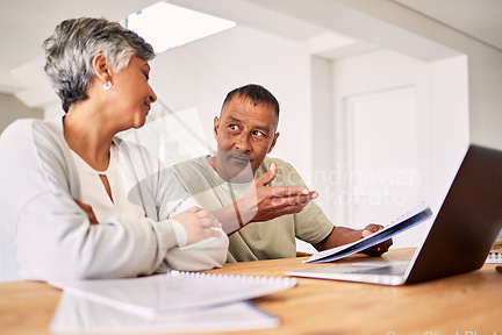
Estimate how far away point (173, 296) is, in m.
0.54
